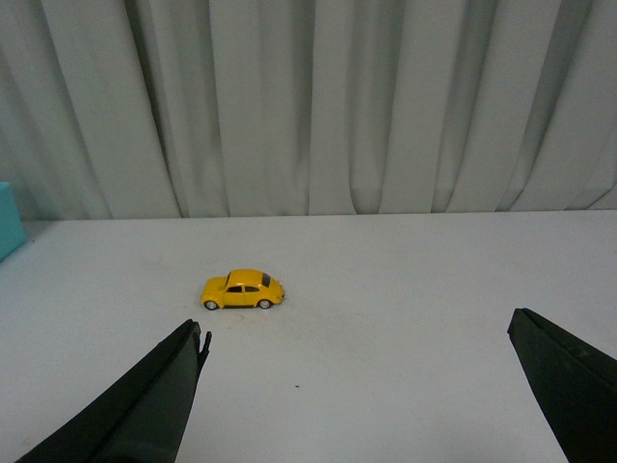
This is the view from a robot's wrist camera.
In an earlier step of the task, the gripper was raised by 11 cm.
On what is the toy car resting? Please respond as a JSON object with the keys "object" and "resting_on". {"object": "toy car", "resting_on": "white flat surface"}
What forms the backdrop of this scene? Pale grey, pleated curtains
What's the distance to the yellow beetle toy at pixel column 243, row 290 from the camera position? About 46.2 centimetres
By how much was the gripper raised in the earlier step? The gripper was raised by 11 cm.
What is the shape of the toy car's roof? The roof of the toy car is rounded, like a dome.
